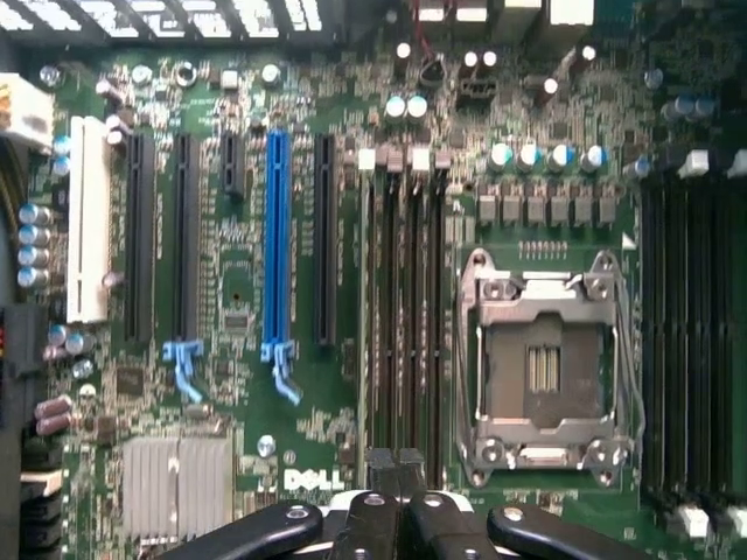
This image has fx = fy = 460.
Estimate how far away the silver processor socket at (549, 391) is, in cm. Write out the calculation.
True size ≈ 8.5 cm
Opposite edges: (549, 272), (549, 468)
Size in the image = 468 - 272 = 196 px
Distance = focal length * true size / size in the image = 460 * 8.5 / 196 = 19.9 cm
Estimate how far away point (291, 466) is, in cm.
20.4
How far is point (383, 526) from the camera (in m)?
0.086
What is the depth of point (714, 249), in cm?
20.2
